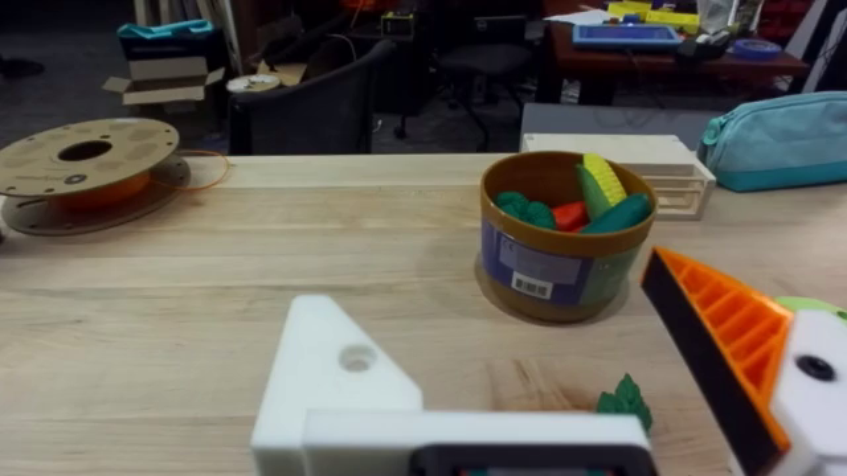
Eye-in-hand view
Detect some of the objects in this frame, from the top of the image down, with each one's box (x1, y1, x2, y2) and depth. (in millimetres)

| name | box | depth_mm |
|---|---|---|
| black chair | [435, 13, 532, 152] | 2625 |
| blue tray | [573, 24, 683, 50] | 1432 |
| black chair | [230, 41, 396, 155] | 1064 |
| open cardboard box | [103, 57, 225, 106] | 2870 |
| teal pencil case | [697, 91, 847, 192] | 558 |
| cardboard filament spool | [0, 118, 191, 235] | 528 |
| wooden box | [521, 134, 716, 221] | 519 |
| brown round container | [480, 152, 656, 323] | 365 |
| green toy broccoli | [495, 192, 556, 230] | 398 |
| red toy vegetable | [552, 201, 589, 231] | 421 |

